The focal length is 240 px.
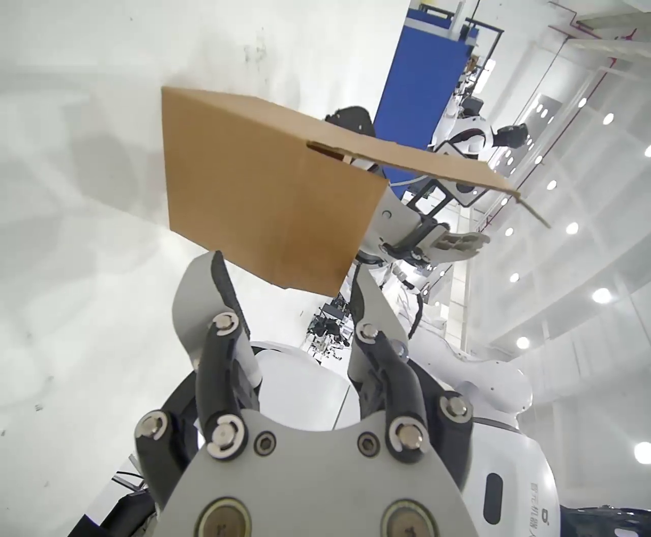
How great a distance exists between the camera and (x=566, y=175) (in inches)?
201.40

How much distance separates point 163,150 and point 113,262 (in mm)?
67

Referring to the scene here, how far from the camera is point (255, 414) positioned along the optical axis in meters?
0.066

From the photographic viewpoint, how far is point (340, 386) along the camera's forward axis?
0.480m

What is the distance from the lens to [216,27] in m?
0.120

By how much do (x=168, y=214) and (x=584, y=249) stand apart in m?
6.555

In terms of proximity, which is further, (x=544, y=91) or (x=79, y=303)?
(x=544, y=91)

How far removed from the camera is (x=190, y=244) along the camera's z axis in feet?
0.594

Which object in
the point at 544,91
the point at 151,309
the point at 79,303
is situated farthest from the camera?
the point at 544,91

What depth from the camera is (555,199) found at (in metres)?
5.253

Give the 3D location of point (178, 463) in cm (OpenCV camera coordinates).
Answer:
(-3.7, 5.0, 6.1)

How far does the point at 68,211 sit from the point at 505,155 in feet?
29.579

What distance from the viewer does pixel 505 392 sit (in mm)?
498

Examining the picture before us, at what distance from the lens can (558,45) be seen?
458.9 cm

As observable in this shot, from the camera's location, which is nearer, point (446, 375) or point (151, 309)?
point (151, 309)

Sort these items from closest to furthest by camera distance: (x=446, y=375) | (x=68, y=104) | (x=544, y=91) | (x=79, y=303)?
(x=68, y=104)
(x=79, y=303)
(x=446, y=375)
(x=544, y=91)

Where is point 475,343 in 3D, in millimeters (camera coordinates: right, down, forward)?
(4136, 1787, 6209)

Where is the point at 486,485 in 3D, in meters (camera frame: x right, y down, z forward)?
(0.265, 0.330, 0.350)

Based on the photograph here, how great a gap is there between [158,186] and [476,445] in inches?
22.32

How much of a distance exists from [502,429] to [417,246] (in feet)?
1.522

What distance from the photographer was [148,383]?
20.5 cm

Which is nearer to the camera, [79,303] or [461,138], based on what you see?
[79,303]

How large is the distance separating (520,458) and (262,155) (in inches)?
22.35
